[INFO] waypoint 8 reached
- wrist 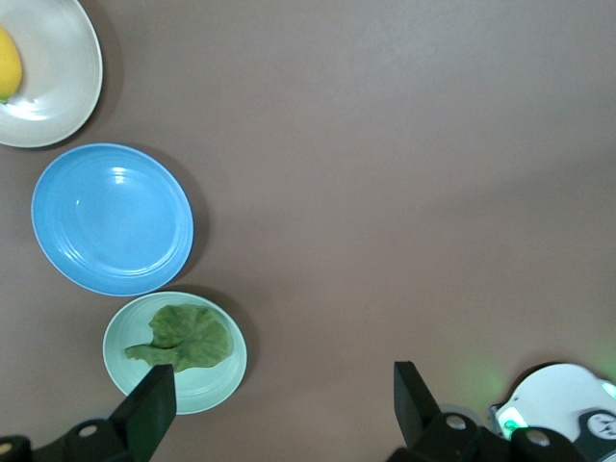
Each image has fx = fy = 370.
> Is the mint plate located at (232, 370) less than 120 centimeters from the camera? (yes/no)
yes
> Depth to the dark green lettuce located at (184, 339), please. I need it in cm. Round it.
around 53 centimeters
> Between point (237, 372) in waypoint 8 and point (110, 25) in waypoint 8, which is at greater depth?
point (237, 372) in waypoint 8
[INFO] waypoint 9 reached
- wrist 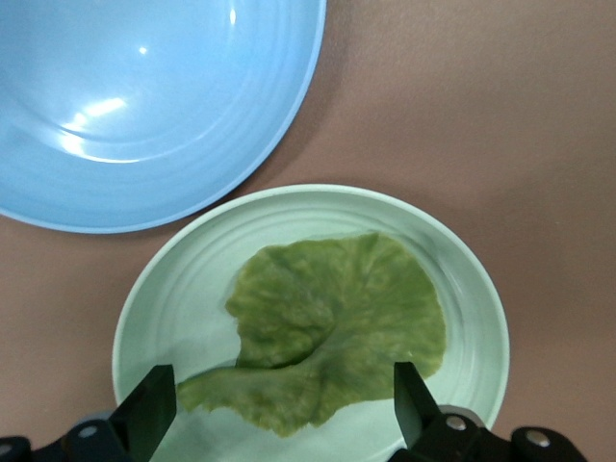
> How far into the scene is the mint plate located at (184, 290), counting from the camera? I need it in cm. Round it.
around 19 centimeters
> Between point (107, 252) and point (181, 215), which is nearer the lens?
point (181, 215)
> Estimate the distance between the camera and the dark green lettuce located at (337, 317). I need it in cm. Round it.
around 19 centimeters
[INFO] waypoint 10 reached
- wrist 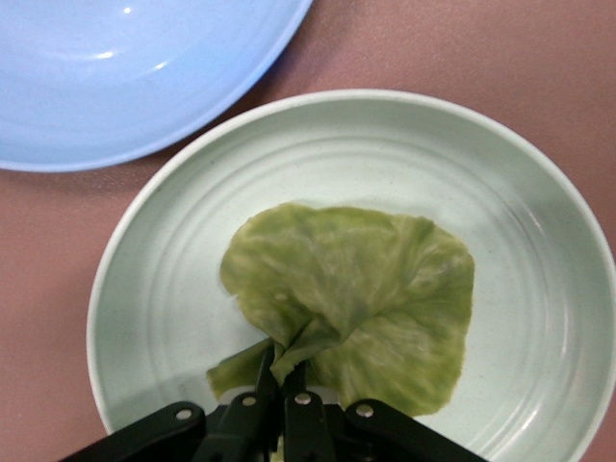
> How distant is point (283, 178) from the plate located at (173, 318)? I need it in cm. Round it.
around 7 centimeters
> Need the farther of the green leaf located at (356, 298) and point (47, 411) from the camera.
point (47, 411)
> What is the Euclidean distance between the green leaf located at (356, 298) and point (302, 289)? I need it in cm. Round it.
around 2 centimeters
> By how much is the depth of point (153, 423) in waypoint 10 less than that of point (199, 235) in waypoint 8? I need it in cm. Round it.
39 centimeters
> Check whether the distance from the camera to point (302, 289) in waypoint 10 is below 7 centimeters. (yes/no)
no
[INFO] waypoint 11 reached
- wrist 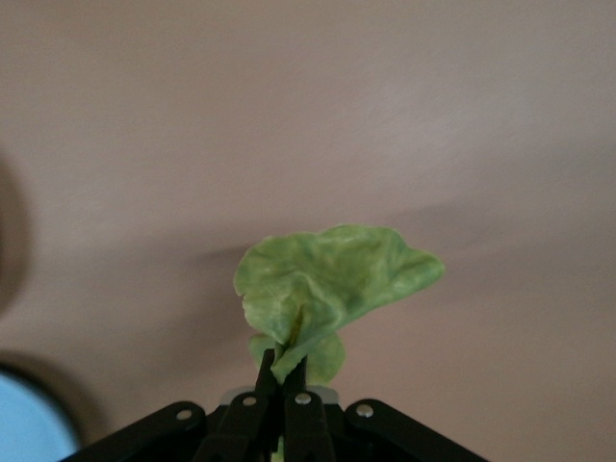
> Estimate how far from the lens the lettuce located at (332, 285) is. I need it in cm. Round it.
around 15 centimeters
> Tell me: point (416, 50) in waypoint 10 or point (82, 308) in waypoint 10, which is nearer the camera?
point (416, 50) in waypoint 10
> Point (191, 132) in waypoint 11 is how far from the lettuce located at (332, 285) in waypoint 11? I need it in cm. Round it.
around 20 centimeters
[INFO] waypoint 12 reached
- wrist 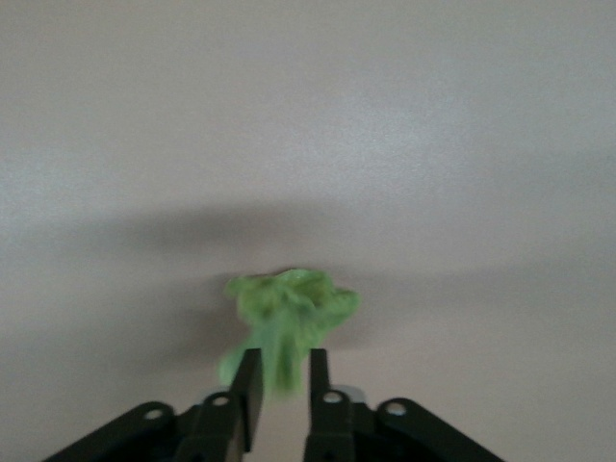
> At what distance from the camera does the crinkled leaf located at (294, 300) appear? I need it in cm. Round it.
around 20 centimeters
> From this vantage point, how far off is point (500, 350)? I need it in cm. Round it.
around 28 centimeters
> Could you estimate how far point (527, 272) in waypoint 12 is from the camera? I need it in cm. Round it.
around 27 centimeters
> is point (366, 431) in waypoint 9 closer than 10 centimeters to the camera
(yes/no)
no
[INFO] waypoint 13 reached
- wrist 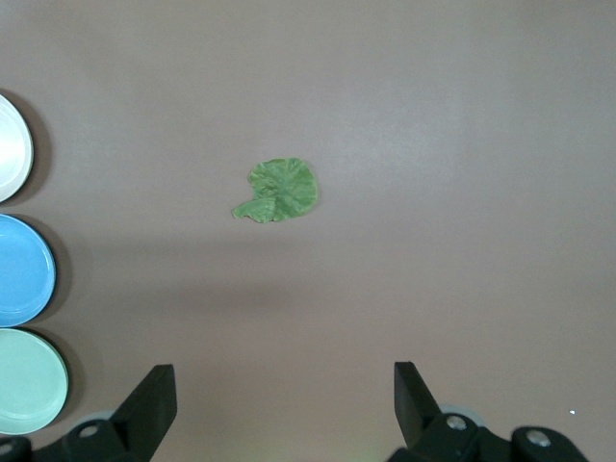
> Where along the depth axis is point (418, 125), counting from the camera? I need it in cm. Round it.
around 61 centimeters
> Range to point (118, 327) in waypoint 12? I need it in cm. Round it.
around 27 centimeters
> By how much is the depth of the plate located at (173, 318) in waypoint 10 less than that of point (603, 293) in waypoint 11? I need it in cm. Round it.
16 centimeters
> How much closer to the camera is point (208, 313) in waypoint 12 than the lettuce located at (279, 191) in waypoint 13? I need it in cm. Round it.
35 centimeters
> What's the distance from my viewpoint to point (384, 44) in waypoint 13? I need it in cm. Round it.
around 59 centimeters
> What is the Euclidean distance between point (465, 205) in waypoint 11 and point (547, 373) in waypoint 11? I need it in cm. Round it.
around 17 centimeters
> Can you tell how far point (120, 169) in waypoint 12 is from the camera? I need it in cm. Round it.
around 26 centimeters
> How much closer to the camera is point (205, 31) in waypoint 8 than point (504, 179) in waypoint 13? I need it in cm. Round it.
19 centimeters
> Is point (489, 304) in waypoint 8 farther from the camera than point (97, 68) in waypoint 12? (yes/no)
yes
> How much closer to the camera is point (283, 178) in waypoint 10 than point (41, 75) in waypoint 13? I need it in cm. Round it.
46 centimeters
